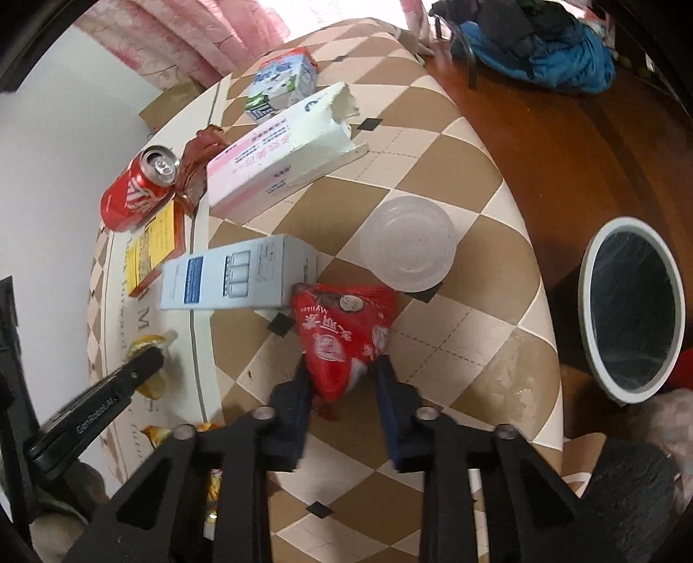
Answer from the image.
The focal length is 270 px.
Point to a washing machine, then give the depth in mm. not found
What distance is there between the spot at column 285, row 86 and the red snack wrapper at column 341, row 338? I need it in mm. 180 millimeters
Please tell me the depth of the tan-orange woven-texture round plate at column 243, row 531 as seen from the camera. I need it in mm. not in frame
